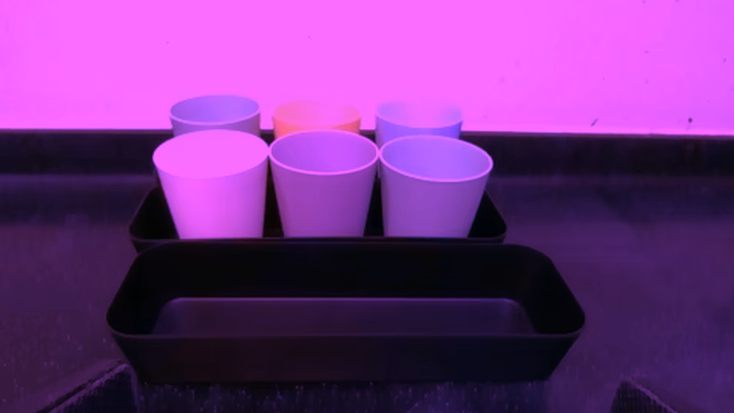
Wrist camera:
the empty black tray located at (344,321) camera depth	34.0 cm
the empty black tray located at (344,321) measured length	27.8 cm
